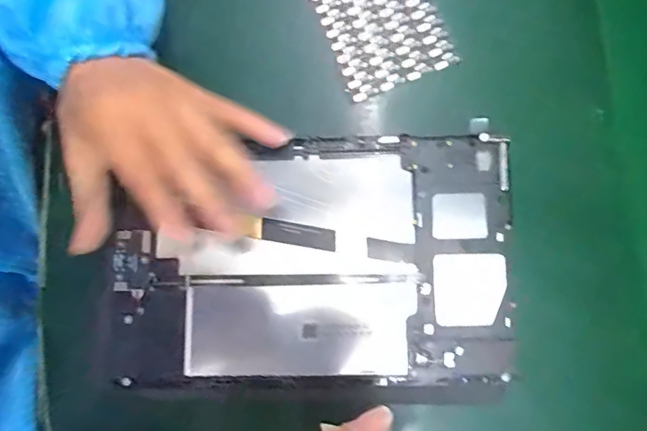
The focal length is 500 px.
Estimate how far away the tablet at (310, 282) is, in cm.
29.6
